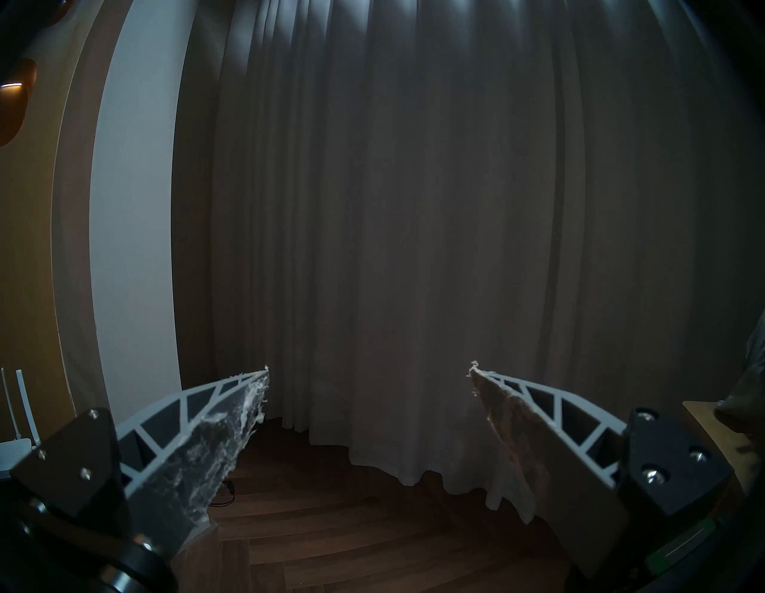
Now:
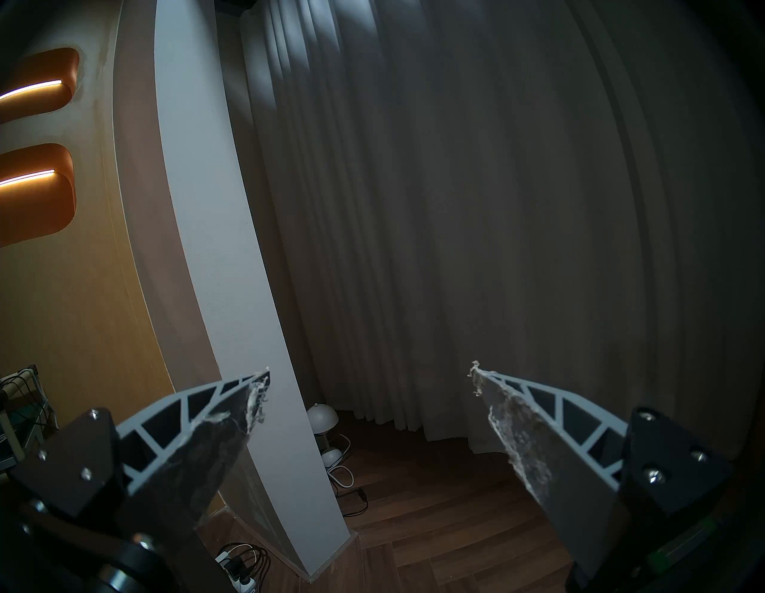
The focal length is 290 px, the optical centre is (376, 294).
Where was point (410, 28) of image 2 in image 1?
[397, 38]
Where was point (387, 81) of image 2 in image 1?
[359, 82]
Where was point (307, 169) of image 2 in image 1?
[256, 141]
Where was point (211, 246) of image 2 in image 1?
[118, 197]
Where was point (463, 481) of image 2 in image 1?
[334, 491]
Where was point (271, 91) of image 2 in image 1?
[246, 54]
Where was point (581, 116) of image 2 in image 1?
[525, 174]
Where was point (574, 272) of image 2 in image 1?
[477, 315]
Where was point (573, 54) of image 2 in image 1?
[540, 112]
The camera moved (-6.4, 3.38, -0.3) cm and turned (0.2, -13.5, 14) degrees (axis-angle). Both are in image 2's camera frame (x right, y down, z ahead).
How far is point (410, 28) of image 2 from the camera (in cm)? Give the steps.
Match in image 1: (397, 38)
Lens distortion: too large to triangulate
Depth by eye ≈ 102.6 cm
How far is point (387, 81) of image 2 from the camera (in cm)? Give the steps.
Match in image 1: (359, 82)
Lens distortion: too large to triangulate
Depth by eye ≈ 116.3 cm
